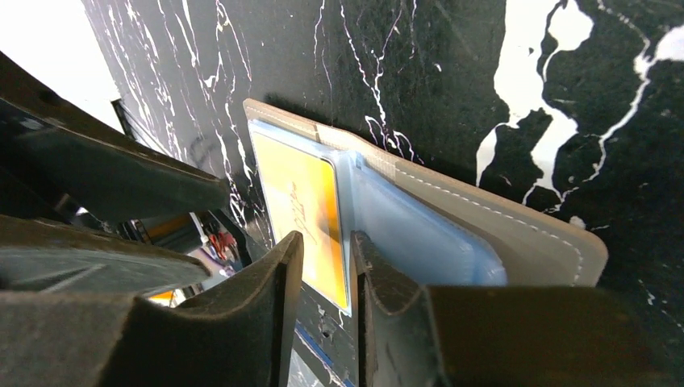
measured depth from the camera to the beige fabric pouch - 8.6 cm.
